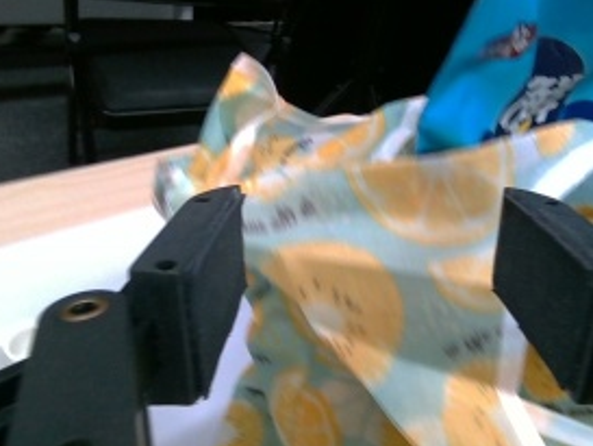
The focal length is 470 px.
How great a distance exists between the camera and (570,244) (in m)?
0.07

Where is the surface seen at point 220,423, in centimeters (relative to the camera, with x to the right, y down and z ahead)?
(-4.2, 11.4, 27.3)

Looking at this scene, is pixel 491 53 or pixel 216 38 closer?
pixel 491 53

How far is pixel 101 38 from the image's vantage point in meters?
1.05

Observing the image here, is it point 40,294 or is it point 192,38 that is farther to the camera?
point 192,38

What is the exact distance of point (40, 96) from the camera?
1.60 meters

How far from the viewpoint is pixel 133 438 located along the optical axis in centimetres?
5.1

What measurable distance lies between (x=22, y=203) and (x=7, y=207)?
0.035ft

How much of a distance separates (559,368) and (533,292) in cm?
1.4

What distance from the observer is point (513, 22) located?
17.5 centimetres

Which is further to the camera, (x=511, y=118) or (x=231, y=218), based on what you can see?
(x=511, y=118)

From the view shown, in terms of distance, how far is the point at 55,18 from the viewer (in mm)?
1462

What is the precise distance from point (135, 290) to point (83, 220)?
33.8 centimetres

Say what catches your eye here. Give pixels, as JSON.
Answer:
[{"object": "bag", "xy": [359, 296]}]

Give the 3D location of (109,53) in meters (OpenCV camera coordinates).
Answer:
(-0.387, -0.355, 1.022)

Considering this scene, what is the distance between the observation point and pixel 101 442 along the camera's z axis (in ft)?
0.17

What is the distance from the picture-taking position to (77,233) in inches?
14.33

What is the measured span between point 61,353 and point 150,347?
0.55 inches
